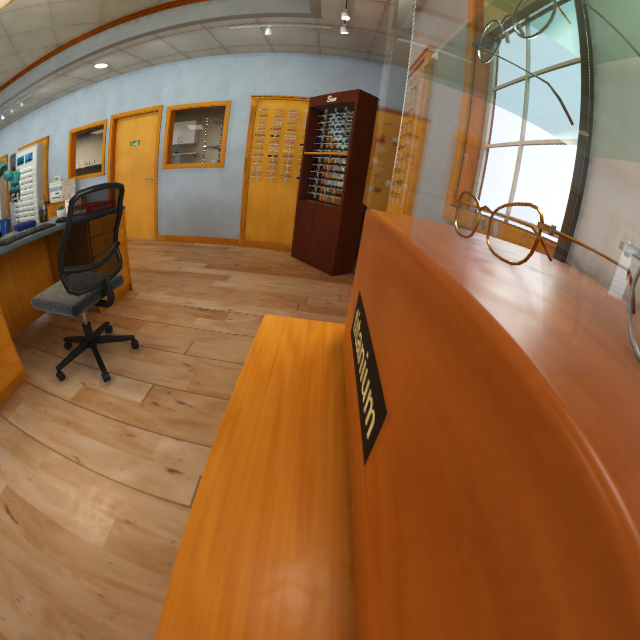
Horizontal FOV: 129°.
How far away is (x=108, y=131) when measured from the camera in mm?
2872

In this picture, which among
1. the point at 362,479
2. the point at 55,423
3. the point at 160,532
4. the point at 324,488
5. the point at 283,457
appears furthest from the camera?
the point at 55,423

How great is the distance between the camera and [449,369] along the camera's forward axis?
8.0 centimetres

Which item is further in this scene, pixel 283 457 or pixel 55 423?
pixel 55 423

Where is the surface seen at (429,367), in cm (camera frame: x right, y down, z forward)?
(3.9, 1.7, 9.5)

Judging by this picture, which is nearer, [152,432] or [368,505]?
[368,505]

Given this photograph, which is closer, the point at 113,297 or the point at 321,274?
the point at 113,297

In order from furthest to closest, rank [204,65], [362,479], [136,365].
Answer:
1. [204,65]
2. [136,365]
3. [362,479]

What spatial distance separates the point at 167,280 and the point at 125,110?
3.15 m

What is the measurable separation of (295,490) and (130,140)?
5012mm

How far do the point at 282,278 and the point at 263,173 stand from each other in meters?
1.59

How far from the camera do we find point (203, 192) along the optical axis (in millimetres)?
3457

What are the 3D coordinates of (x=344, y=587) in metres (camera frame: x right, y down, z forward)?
(0.015, 0.162, 0.117)

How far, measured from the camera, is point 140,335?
169.1cm

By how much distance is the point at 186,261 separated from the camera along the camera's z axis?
306.6 centimetres

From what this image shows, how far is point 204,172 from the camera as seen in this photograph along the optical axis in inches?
130.68

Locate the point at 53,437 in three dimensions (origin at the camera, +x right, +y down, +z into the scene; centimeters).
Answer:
(-128.0, 56.4, 84.5)

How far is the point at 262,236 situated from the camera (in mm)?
3745

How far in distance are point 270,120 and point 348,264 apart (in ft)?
7.09

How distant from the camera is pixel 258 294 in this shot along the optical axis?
97.86 inches

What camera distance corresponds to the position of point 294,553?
136 mm

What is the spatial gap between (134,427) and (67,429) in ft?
1.28

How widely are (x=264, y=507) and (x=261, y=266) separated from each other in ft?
10.32
